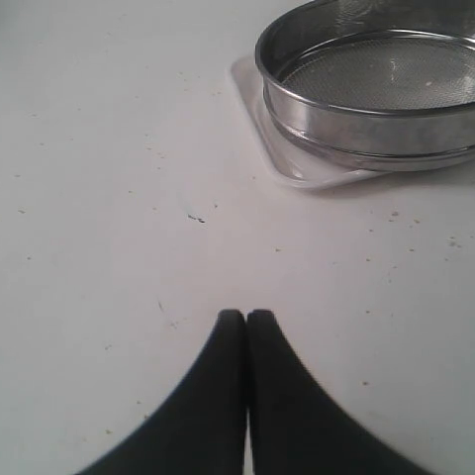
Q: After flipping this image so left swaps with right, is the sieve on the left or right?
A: left
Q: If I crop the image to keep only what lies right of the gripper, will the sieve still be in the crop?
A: yes
